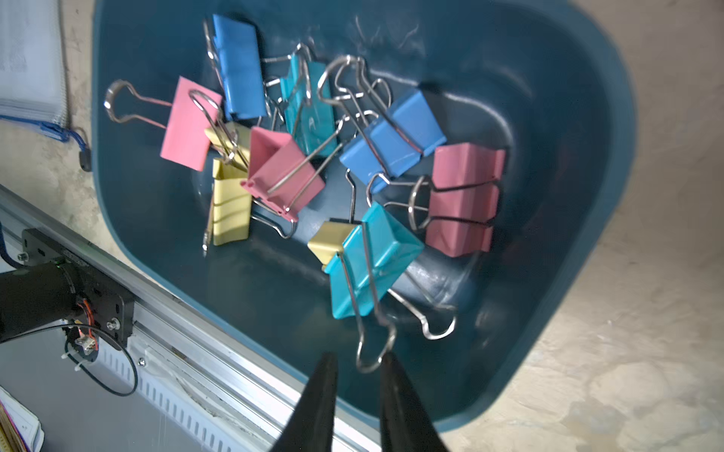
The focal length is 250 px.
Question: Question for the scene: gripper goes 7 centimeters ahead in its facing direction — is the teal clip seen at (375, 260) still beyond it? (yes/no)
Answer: no

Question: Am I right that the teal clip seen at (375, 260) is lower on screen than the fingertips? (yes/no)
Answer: No.

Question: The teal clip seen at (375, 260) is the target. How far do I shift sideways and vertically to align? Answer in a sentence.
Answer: The offset is 0.8 centimeters right and 1.6 centimeters up.

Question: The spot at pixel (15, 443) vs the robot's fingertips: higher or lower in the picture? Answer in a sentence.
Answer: The spot at pixel (15, 443) is lower in the picture.

